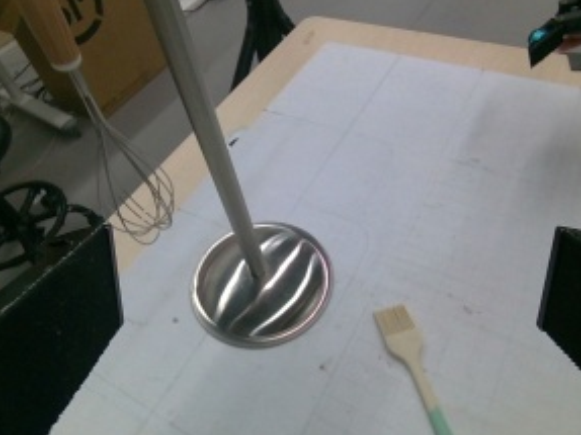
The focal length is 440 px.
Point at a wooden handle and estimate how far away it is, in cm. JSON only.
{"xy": [47, 21], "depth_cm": 20.6}
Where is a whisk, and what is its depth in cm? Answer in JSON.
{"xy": [144, 209], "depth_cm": 54.9}
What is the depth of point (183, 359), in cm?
41.3
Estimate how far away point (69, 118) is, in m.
1.628
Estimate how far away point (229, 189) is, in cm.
34.1
